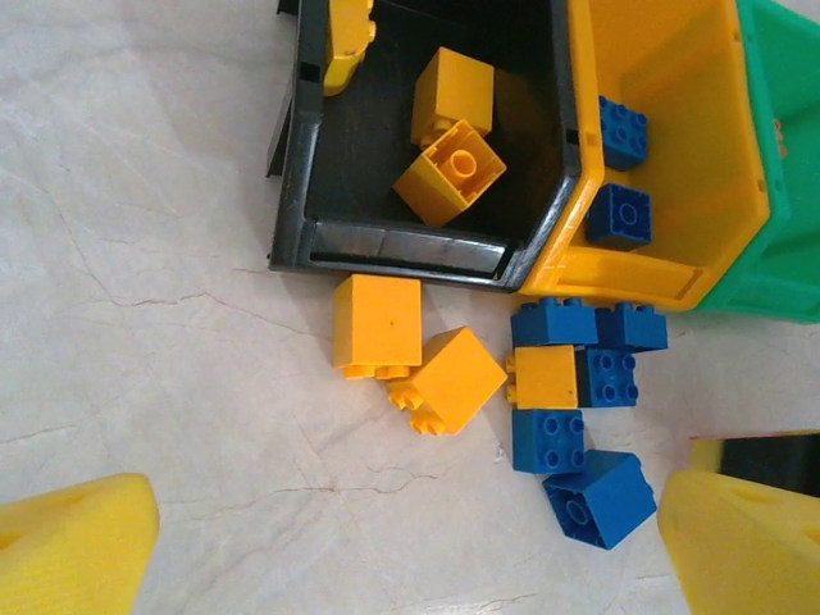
**Question:** Suppose the gripper picks items starting from the bottom of the frame and working up. Which of the blue brick at (602, 502) or the glossy yellow brick at (545, 383) does it pick second?
**Answer:** the glossy yellow brick

**Question:** If this image were projected onto a see-through screen, is the yellow bin at (664, 58) on the left or right for viewers behind the screen?
**Answer:** left

